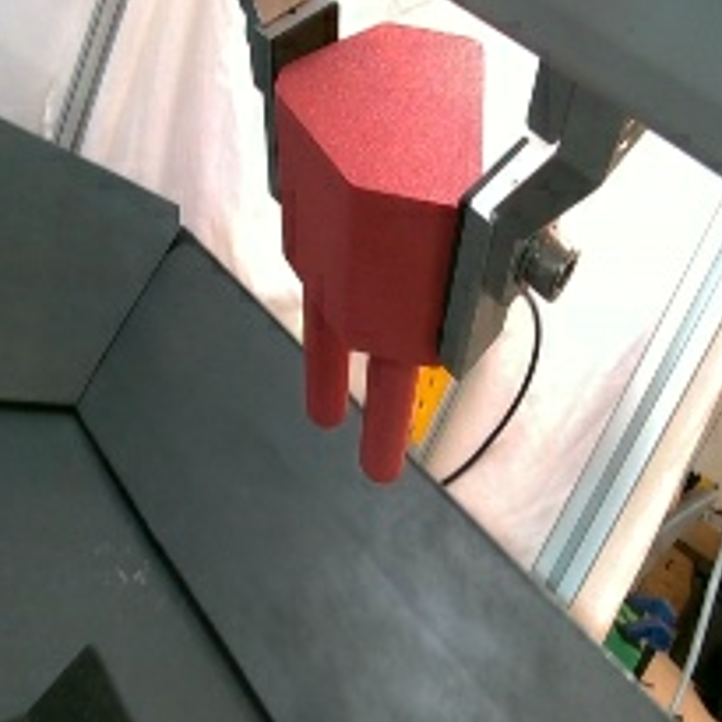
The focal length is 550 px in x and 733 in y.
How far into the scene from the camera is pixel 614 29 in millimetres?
70

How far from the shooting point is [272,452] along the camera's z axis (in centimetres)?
50.7

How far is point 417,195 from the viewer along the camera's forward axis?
0.390 ft

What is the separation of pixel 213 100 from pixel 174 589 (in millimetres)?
578

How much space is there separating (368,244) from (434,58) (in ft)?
0.169

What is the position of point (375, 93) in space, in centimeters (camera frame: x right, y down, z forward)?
(0.3, -5.0, 13.7)

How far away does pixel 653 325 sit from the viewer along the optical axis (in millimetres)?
504

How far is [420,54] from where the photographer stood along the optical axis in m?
0.150

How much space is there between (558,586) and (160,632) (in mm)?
333

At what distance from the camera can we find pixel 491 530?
56.1 centimetres

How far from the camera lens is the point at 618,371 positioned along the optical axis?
1.692 ft

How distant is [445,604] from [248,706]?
0.160 m

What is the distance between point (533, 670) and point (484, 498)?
0.560 ft

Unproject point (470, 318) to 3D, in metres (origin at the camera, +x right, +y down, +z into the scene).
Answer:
(0.024, -0.007, 0.124)

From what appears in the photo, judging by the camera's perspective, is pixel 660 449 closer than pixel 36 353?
Yes

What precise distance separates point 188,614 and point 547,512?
336mm

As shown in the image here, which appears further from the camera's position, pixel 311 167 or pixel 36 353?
pixel 36 353

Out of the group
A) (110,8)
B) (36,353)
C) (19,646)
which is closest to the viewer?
(19,646)

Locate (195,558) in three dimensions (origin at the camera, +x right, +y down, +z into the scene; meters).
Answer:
(-0.138, 0.123, 0.454)

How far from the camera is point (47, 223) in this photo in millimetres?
534

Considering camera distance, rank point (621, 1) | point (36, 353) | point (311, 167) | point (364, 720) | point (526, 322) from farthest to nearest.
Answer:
1. point (526, 322)
2. point (36, 353)
3. point (364, 720)
4. point (311, 167)
5. point (621, 1)

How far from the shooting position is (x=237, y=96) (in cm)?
79.8

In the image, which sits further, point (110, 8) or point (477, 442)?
point (110, 8)
